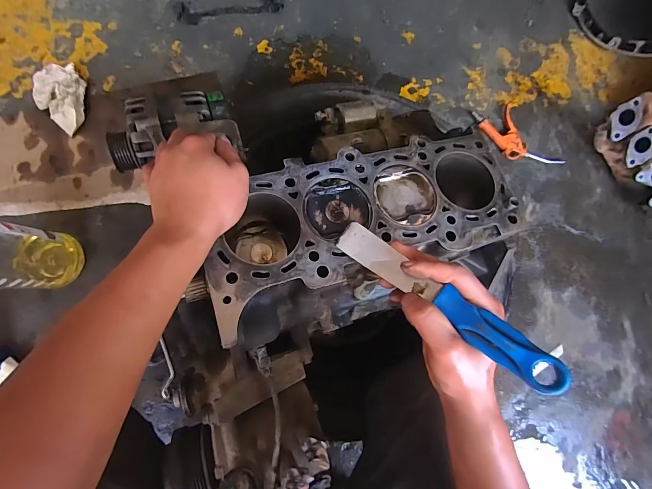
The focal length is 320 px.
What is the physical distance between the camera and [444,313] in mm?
275

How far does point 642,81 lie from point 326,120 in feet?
3.127

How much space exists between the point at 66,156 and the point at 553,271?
110.0 cm

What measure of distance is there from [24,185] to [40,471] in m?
0.739

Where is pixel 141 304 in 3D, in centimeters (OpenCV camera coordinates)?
(-12.4, 4.0, 21.2)

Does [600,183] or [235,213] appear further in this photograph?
[600,183]

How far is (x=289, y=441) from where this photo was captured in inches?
15.44

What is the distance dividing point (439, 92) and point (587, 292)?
574 mm

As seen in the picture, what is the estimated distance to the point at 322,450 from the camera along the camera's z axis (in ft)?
1.249

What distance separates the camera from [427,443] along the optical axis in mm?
410

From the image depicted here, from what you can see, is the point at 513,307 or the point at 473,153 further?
the point at 513,307

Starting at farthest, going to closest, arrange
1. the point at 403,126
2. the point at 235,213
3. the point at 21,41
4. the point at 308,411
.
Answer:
the point at 21,41
the point at 403,126
the point at 308,411
the point at 235,213

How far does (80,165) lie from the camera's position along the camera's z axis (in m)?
0.676

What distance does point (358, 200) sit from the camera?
0.347 m

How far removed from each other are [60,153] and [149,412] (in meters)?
0.564

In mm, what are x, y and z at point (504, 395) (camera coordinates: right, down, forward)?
(390, 331, 724)

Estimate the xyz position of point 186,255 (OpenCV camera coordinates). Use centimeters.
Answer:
(-10.8, 0.8, 24.6)

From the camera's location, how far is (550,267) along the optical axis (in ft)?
2.503

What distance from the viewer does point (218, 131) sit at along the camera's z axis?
0.392 m

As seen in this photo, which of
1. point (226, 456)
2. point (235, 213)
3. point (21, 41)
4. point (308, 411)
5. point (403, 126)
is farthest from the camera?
point (21, 41)

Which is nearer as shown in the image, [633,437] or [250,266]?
[250,266]

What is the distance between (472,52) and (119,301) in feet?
3.061

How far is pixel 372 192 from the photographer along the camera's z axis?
35.1 cm
